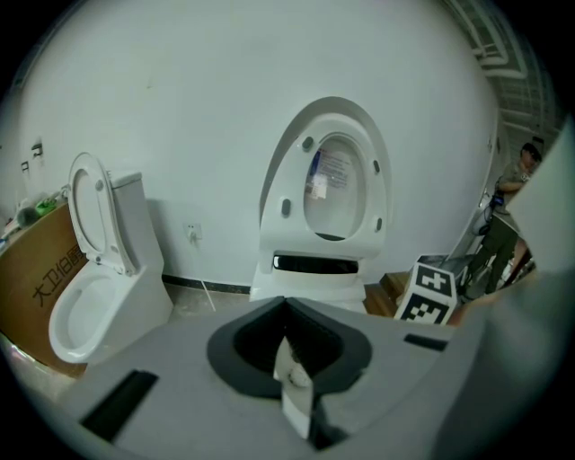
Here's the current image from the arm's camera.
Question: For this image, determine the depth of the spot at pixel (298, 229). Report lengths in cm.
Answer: 33.8 centimetres

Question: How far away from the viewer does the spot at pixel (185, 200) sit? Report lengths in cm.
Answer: 46.8 centimetres

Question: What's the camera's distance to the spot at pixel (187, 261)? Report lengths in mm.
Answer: 620 millimetres

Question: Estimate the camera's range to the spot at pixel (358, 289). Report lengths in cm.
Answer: 43.8 centimetres

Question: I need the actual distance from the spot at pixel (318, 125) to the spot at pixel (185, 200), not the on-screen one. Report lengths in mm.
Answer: 546 millimetres

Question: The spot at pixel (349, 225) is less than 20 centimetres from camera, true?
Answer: no

